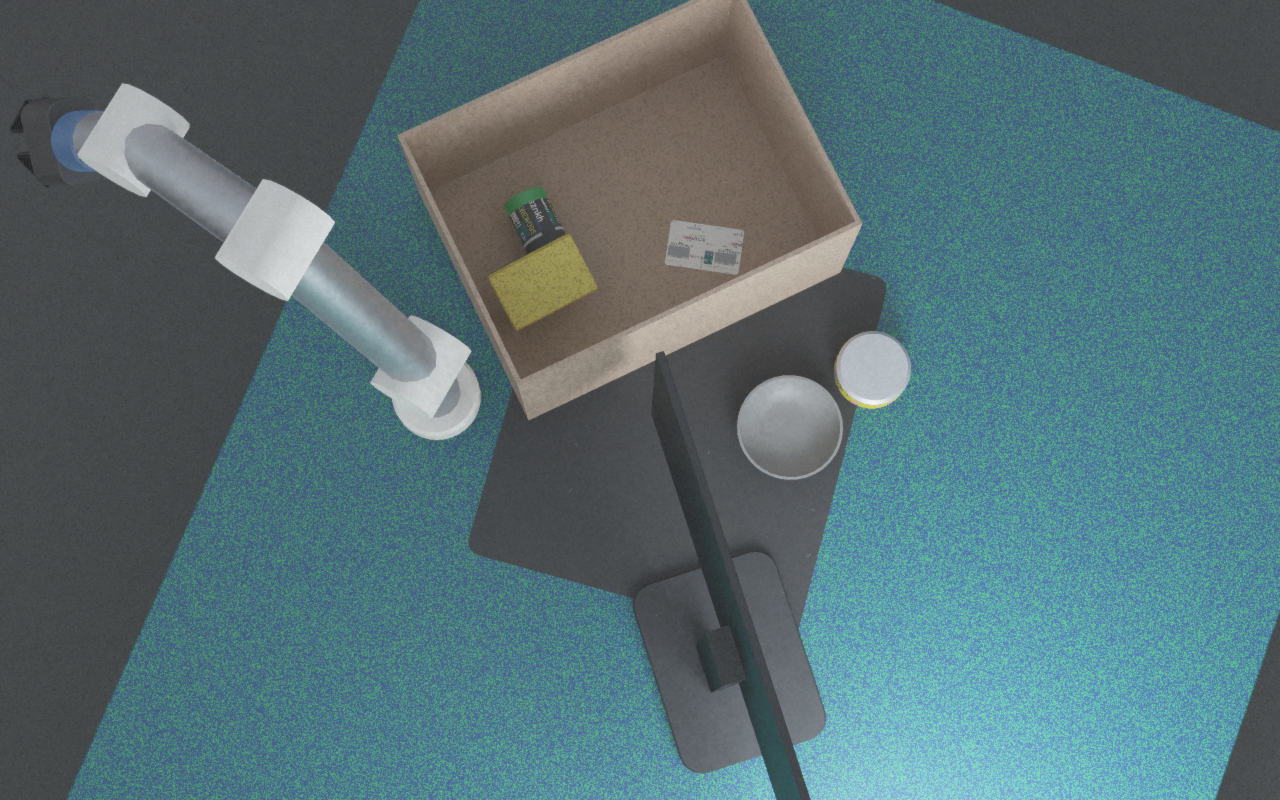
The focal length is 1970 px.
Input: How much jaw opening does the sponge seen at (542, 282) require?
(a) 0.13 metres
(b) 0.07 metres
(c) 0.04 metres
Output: b
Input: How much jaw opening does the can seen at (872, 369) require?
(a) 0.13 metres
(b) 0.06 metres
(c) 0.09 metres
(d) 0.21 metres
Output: c
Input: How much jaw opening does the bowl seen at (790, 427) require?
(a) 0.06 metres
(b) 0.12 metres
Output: b
